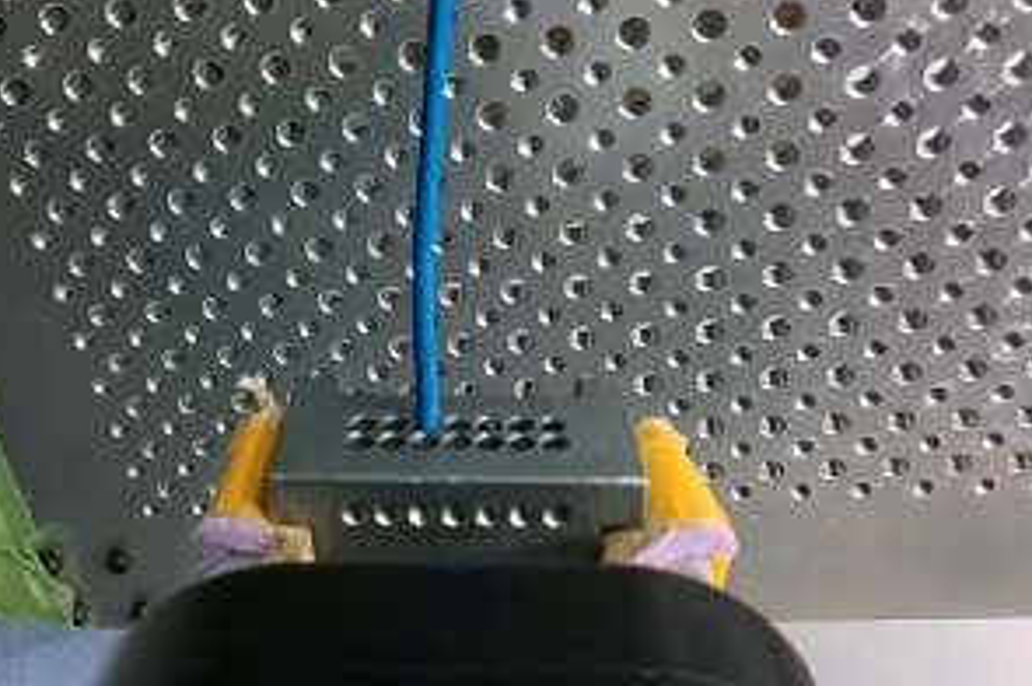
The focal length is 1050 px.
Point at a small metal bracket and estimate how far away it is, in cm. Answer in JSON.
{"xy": [505, 488], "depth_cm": 11.2}
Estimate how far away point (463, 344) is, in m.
0.351
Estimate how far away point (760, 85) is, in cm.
28.9
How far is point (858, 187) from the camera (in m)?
0.303
